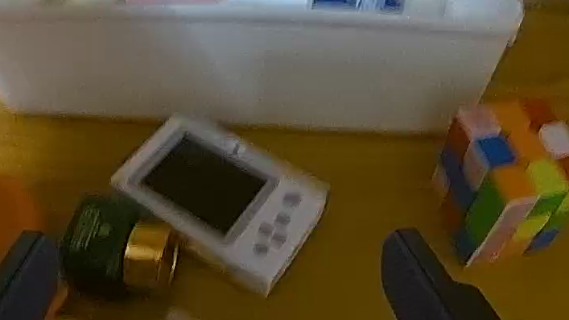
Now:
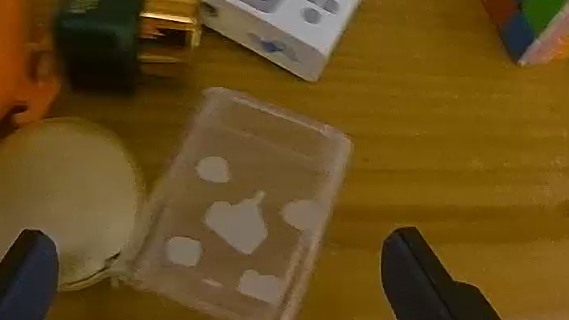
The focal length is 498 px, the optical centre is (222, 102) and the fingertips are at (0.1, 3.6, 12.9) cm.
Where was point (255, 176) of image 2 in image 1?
out of view
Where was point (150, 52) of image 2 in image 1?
[132, 277]
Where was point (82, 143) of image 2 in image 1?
out of view
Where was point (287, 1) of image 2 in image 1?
[243, 236]
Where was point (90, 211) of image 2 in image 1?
out of view
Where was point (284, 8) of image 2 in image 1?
[240, 242]
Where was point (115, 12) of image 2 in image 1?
[104, 249]
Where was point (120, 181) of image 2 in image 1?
out of view
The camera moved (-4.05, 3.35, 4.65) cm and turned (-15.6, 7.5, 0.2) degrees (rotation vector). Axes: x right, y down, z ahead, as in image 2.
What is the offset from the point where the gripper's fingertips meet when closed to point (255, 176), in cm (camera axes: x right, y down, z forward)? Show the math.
Same point in image 1: out of view, so can't triangulate
Estimated depth ≈ 14.0 cm
Right of the camera = (x − centre x) × depth ÷ focal length = (255 − 222) × 14.0 ÷ 498 = 0.9 cm
Down from the camera = (y − centre y) × depth ÷ focal length = (176 − 102) × 14.0 ÷ 498 = 2.1 cm
From the fingertips = (right, down, depth) − fingertips = (0.9, 2.1, 14.0) − (0.1, 3.6, 12.9) = (0.8, -1.5, 1.1) cm
If I closed now, would that point be between the fingertips? maybe
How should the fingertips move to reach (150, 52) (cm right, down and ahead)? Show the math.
Same point in image 1: (132, 277)
Lens distortion: too large to triangulate
Estimated depth ≈ 15.2 cm
Right of the camera = (x − centre x) × depth ÷ focal length = (150 − 222) × 15.2 ÷ 498 = -2.2 cm
Down from the camera = (y − centre y) × depth ÷ focal length = (52 − 102) × 15.2 ÷ 498 = -1.5 cm
From the fingertips = (right, down, depth) − fingertips = (-2.2, -1.5, 15.2) − (0.1, 3.6, 12.9) = (-2.3, -5.1, 2.3) cm
If I closed now, would that point be between the fingertips? no
